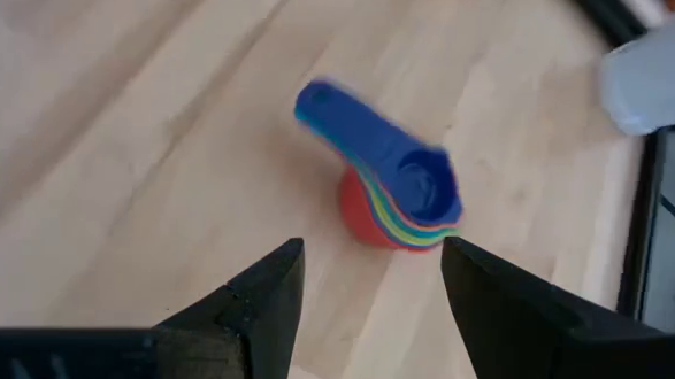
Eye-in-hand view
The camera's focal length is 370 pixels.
A string stretched from the point at 313,168 to the point at 204,52 would measure 0.118 meters.
Going straight from the point at 289,176 to the point at 148,82 covers 0.116 meters.
Of the point at 313,168 and the point at 666,105, the shallower in depth is the point at 313,168.
The distance from the camera to the point at 186,301 comes out to 0.238 meters.
The camera depth at the point at 289,176 is 0.283 meters.
The distance from the camera to the point at 197,221 comes out to 0.249 meters.
